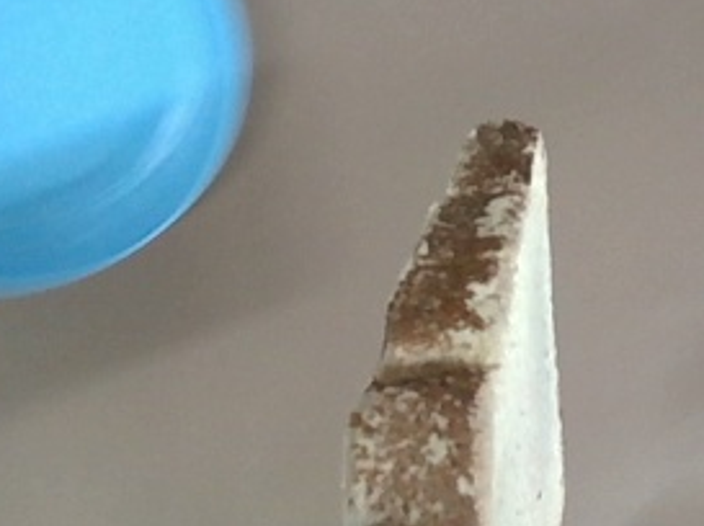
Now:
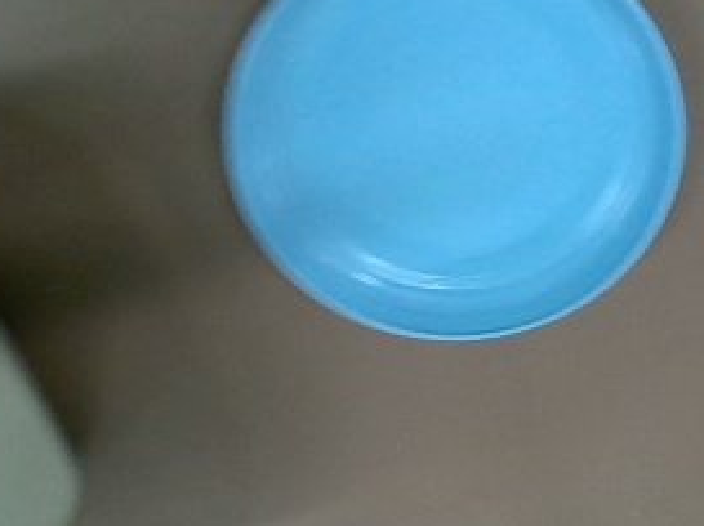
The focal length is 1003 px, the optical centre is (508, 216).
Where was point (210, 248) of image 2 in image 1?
out of view
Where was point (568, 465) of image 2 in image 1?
[174, 421]
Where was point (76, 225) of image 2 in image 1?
out of view
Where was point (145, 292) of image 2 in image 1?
out of view
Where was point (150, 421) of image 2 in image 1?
out of view
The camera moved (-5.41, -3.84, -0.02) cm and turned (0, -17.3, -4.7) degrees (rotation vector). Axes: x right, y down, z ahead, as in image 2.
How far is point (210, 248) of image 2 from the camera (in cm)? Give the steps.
In image 1: out of view, so can't triangulate
Depth ≈ 48.2 cm
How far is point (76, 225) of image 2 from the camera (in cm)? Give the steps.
In image 1: out of view, so can't triangulate
Depth ≈ 47.1 cm
